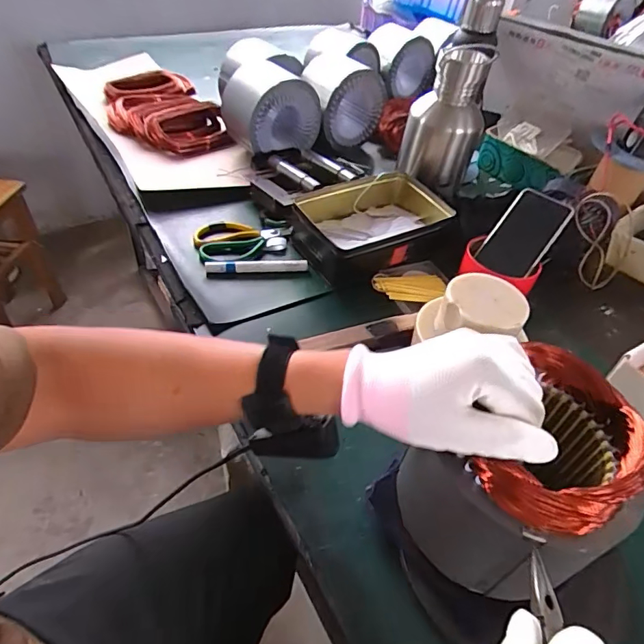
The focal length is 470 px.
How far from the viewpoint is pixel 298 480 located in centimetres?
47.0

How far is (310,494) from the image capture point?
18.09 inches

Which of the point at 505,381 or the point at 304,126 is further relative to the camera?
the point at 304,126

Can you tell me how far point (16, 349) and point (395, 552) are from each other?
13.48 inches

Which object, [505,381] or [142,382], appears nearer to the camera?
[505,381]

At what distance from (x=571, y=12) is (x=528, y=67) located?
3.854 feet

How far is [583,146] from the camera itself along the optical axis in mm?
920

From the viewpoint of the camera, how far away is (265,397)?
342mm

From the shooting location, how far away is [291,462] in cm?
47.9

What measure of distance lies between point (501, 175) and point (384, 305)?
505 millimetres

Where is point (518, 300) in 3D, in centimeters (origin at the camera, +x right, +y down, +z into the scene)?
(18.9, -2.1, 45.5)

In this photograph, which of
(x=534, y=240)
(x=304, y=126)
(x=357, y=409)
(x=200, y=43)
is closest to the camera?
(x=357, y=409)

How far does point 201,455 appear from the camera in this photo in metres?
1.286

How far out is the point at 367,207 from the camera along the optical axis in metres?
0.809

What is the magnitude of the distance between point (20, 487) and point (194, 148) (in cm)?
97.3

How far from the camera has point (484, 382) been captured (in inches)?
11.38

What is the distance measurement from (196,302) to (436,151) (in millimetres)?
472

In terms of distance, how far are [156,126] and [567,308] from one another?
2.673ft

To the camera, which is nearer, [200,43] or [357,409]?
[357,409]

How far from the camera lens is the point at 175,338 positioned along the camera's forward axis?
0.372 m

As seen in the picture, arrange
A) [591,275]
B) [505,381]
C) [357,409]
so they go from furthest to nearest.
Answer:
[591,275], [357,409], [505,381]

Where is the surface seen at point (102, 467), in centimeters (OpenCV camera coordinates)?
(-59.0, 39.0, 126.6)

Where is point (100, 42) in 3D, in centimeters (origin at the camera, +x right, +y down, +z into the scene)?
(-67.2, -85.1, 145.4)
